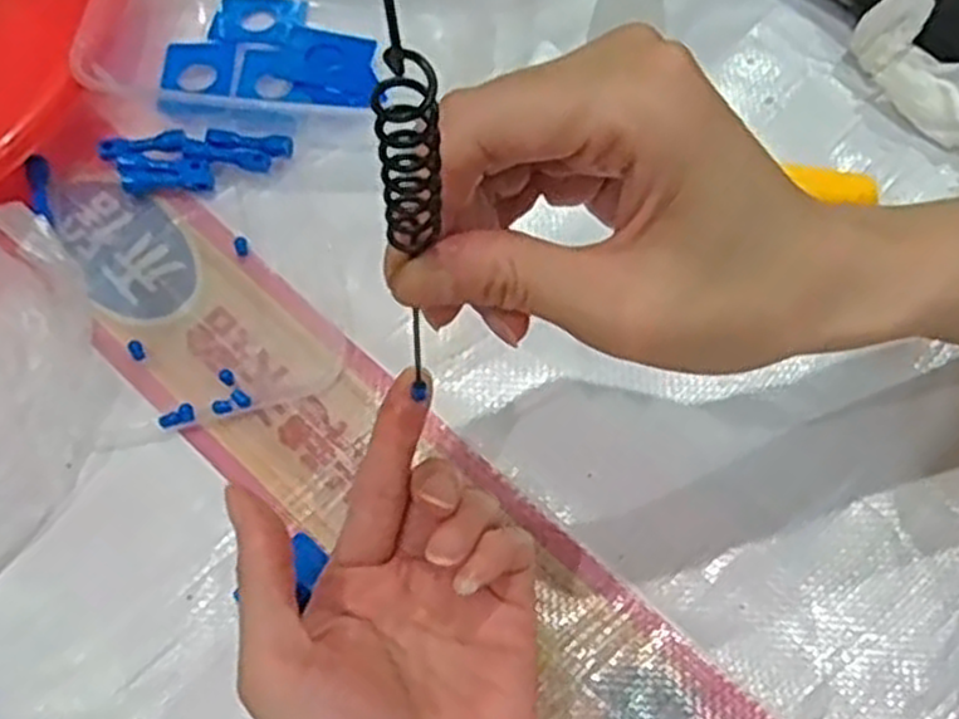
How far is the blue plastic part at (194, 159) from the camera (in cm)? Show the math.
Edge pixels: (100, 159), (293, 150)
True size ~ 8.3 cm
Size in the image = sqrt((293 - 100)**2 + (159 - 150)**2) = 193 px
Focal length ~ 950 px
Depth = focal length * true size / size in the image = 950 * 8.3 / 193 = 40.9 cm
